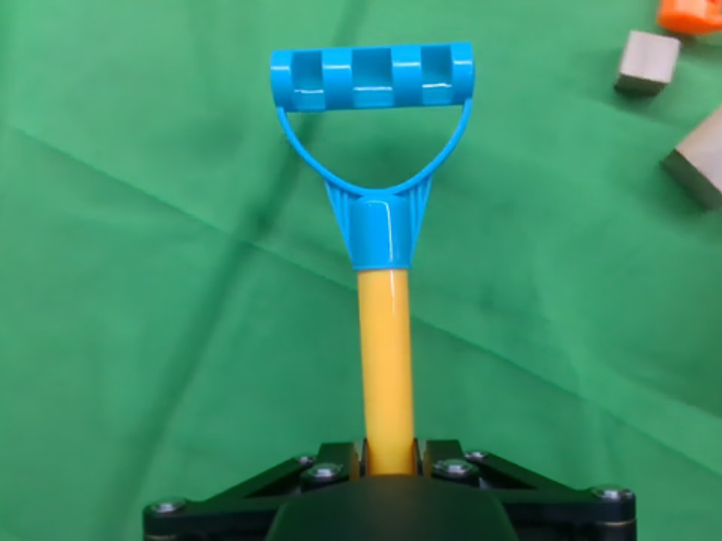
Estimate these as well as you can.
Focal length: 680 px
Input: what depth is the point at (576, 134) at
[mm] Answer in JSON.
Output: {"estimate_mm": 295}
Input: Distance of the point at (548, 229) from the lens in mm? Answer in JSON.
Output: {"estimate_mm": 296}
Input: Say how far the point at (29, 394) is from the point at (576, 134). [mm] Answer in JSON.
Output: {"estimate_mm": 286}
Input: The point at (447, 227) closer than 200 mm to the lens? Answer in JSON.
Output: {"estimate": false}
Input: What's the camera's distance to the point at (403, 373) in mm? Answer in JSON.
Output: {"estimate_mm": 168}
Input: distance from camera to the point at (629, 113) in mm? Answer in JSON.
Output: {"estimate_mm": 291}
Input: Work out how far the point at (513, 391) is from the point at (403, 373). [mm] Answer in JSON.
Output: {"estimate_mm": 144}
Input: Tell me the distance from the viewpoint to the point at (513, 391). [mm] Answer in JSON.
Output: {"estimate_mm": 297}
